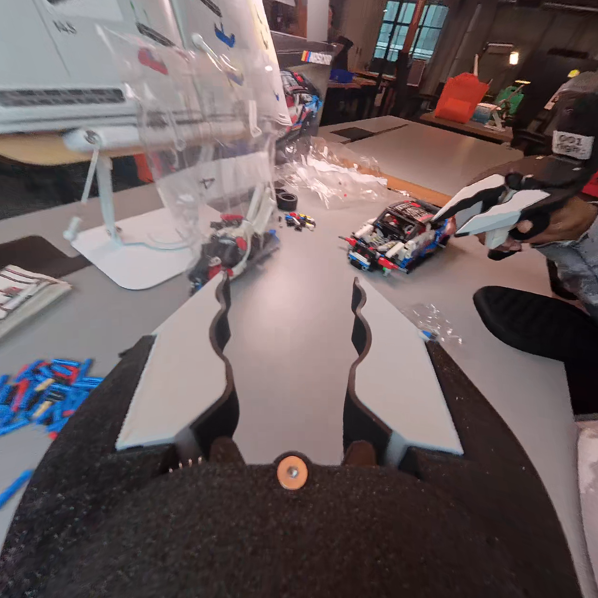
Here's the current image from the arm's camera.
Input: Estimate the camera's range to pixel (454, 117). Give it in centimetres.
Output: 234.0 cm
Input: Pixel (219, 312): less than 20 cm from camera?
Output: yes
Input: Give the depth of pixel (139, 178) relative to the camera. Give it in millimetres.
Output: 1973 mm
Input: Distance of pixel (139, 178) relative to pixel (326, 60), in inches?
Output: 74.0 in
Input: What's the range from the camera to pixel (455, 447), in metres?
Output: 0.060 m
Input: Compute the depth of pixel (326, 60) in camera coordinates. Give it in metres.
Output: 0.626 m
